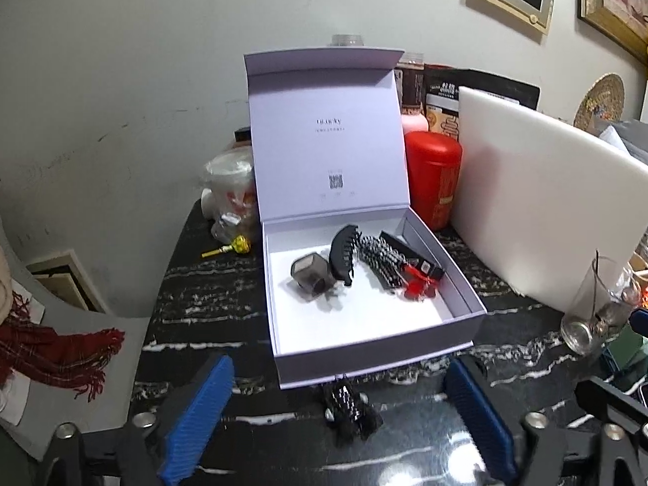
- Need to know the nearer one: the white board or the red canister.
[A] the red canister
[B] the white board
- [B] the white board
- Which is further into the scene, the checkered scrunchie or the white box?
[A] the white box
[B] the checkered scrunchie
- [B] the checkered scrunchie
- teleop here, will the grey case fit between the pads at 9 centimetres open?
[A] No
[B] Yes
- [B] Yes
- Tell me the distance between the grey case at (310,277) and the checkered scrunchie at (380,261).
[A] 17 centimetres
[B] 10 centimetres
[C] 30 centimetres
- [B] 10 centimetres
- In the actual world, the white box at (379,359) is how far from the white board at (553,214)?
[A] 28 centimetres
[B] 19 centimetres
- [A] 28 centimetres
